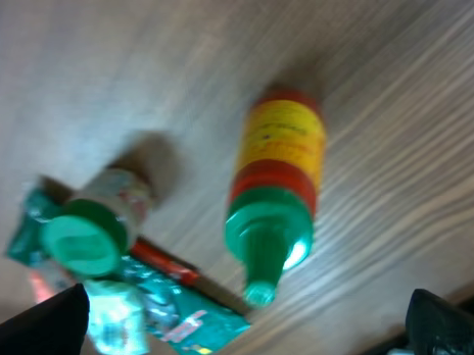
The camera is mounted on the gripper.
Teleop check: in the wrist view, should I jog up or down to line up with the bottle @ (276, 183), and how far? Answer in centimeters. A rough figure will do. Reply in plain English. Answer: From the hand camera's perspective, the bottle @ (276, 183) is offset from the gripper centerline by 1 cm up.
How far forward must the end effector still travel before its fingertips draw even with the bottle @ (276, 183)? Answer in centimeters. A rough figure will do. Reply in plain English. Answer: Measured along the approach axis, the fingertips are short of the bottle @ (276, 183) by 6 cm.
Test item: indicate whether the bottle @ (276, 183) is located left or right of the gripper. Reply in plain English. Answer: Relative to the end effector, the bottle @ (276, 183) falls on the right.
